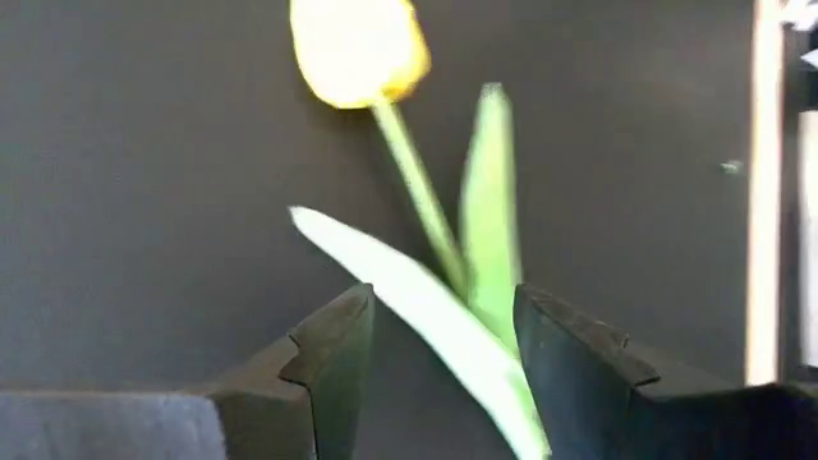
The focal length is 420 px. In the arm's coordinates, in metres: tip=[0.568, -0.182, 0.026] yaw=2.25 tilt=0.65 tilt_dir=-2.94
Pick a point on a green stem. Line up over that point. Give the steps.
Green stem: pixel (416, 173)
Spot straight below the gripper: (420, 309)
Error right in the image ≈ -0.001 m
Error up in the image ≈ 0.045 m
Image right, in the arm's axes = (cos(yaw), sin(yaw)) = (cos(2.25), sin(2.25)) = (-0.628, 0.778)
Image up, in the arm's axes = (-sin(yaw), cos(yaw)) = (-0.778, -0.628)
Move = error right × image right + error up × image up = -0.001 × (-0.628, 0.778) + 0.045 × (-0.778, -0.628) = (-0.034, -0.029) m
Goal = tip + move = (0.568, -0.182) + (-0.034, -0.029) = (0.534, -0.211) m
Length of the move = √((-0.034)² + (-0.029)²) = 0.045 m
Lined up already (within 0.02 m)? 0.045 ≥ 0.02, so no
